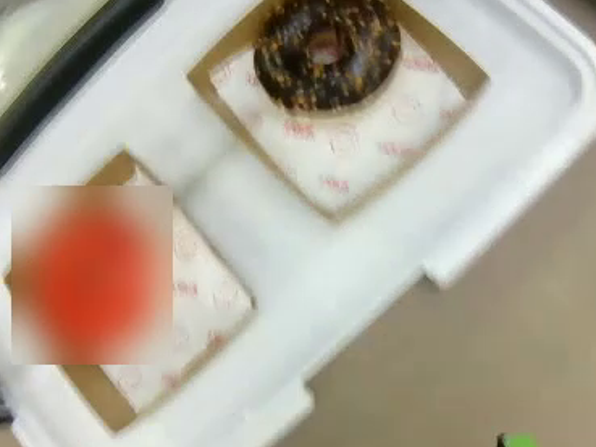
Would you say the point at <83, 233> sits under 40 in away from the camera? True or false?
True
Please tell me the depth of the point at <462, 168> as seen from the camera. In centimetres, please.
34.5 cm
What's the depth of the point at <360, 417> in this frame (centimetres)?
34.5 cm
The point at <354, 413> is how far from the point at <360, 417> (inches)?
0.2 in
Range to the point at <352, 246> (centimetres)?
35.3 cm
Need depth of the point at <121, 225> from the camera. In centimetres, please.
36.4 cm
